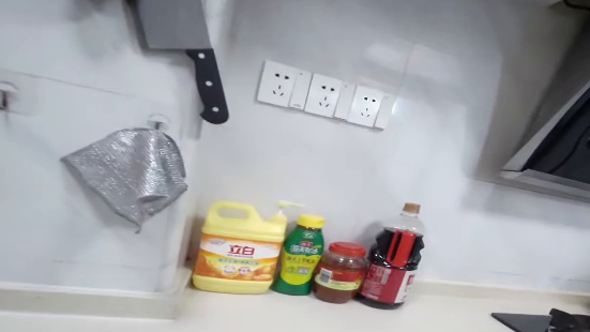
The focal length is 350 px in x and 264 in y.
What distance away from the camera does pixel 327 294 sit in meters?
0.682

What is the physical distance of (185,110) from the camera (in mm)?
526

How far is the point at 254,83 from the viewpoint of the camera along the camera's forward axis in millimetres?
716

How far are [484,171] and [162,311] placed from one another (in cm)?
75.5

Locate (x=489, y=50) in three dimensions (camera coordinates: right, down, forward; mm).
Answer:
(407, -309, 777)

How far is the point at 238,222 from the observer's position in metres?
0.650

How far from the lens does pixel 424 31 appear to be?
0.752 meters

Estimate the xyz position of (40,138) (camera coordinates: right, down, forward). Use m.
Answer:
(-0.307, -0.035, 0.506)

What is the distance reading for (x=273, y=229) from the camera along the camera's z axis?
0.662 metres

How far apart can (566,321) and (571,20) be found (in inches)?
34.39

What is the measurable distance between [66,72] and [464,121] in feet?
2.261

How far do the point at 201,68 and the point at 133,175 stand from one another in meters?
0.192

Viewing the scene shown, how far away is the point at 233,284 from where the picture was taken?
646mm

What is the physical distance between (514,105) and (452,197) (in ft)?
0.991

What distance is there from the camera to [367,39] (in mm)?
736

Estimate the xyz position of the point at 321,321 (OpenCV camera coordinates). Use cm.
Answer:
(4.5, 38.4, 59.4)

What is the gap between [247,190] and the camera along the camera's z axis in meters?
0.721
